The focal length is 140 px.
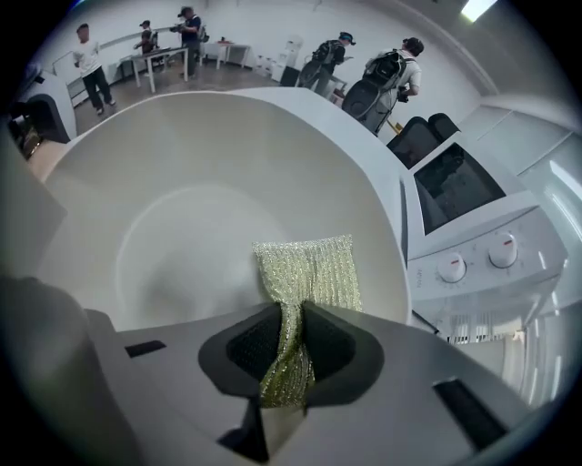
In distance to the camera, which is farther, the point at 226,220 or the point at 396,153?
the point at 396,153

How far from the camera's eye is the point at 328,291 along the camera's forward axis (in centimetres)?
10.8

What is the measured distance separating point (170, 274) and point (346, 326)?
14.7cm

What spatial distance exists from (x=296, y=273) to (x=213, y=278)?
78mm

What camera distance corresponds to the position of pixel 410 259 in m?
0.211

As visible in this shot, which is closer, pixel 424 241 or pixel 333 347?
pixel 333 347

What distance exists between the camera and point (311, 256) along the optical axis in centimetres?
11.4

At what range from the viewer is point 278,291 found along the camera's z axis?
0.102 m

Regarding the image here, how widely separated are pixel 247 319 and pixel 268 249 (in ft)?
0.187

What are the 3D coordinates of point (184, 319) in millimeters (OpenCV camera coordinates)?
(-97, 75, 89)

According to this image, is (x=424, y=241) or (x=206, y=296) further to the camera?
(x=424, y=241)

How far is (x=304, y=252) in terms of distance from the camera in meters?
0.114

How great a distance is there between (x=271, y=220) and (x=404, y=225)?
1.047ft

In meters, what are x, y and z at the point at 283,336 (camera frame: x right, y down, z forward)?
(-0.010, 0.083, 0.096)

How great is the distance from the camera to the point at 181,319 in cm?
8.8

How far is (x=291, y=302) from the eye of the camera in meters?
0.100

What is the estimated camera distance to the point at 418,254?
0.650ft

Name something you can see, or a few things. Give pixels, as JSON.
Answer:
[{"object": "yellow-gold mesh scrubber", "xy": [305, 274]}]
